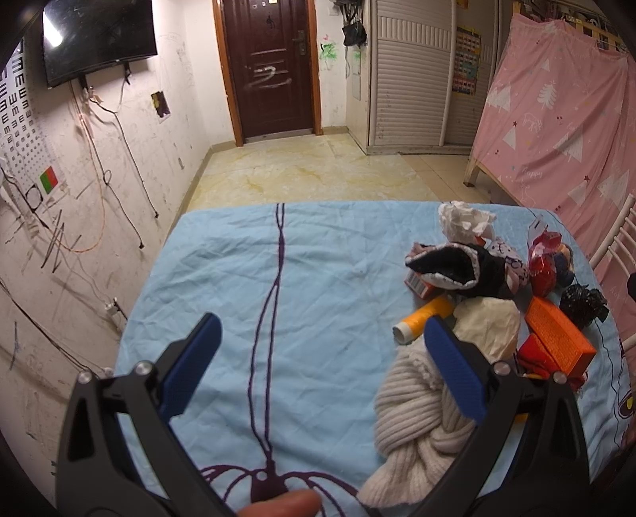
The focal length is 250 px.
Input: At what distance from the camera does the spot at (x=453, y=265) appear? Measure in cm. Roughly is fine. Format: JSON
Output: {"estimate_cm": 15}
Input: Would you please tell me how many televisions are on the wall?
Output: There is one television on the wall.
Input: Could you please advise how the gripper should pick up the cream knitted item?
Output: Pinch a thick fold and lift gently
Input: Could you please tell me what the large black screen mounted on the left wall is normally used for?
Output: Watching programmes or videos
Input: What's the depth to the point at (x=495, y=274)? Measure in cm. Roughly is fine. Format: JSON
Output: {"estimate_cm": 15}
